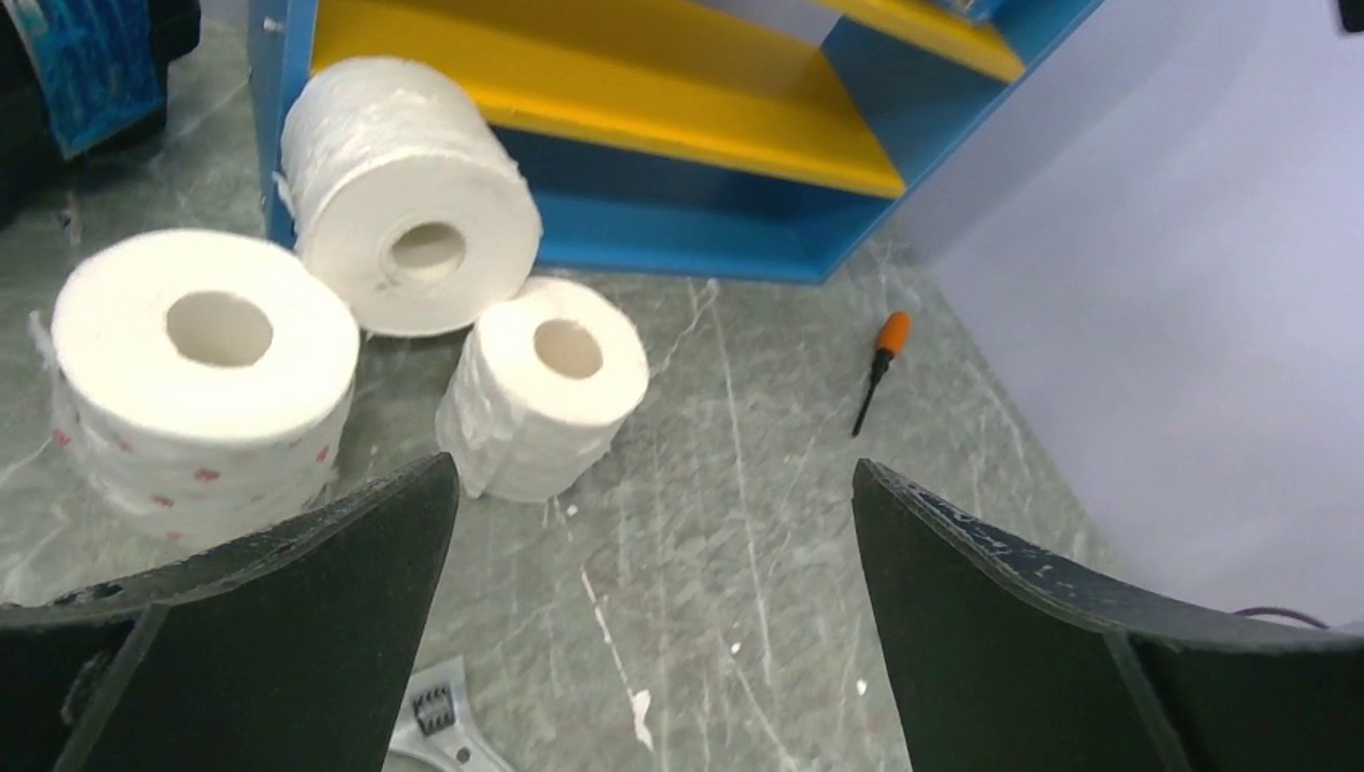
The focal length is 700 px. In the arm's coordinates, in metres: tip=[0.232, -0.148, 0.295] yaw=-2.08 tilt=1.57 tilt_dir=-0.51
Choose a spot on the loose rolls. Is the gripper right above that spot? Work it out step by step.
Loose rolls: pixel (547, 386)
Going straight down, the gripper lands at: (392, 738)
Gap right in the image ≈ 0.020 m
Gap up in the image ≈ 0.158 m
Image right, in the arm's axes = (cos(yaw), sin(yaw)) = (cos(-2.08), sin(-2.08)) = (-0.487, -0.873)
Image up, in the arm's axes = (-sin(yaw), cos(yaw)) = (0.873, -0.487)
Move = gap right × image right + gap up × image up = 0.020 × (-0.487, -0.873) + 0.158 × (0.873, -0.487) = (0.128, -0.094) m
Goal = tip + move = (0.232, -0.148) + (0.128, -0.094) = (0.360, -0.242) m
Distance to move = √(0.128² + (-0.094)²) = 0.159 m
Lined up (within 0.02 m)? 0.159 ≥ 0.02, so no
